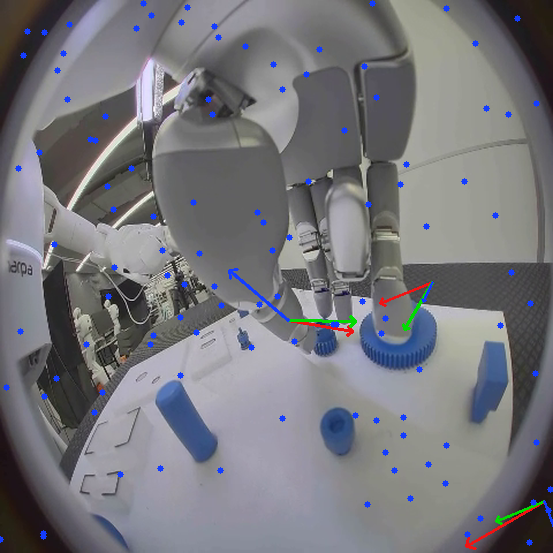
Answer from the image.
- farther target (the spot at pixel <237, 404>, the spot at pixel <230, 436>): The spot at pixel <237, 404>.
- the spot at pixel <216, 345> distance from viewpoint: 0.199m.
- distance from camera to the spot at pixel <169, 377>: 0.153m.
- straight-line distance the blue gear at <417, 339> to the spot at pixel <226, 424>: 0.130m.
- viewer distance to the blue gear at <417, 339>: 0.076m.
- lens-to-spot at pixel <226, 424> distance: 0.078m.
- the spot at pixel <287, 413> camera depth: 0.079m.
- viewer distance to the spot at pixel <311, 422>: 0.068m.
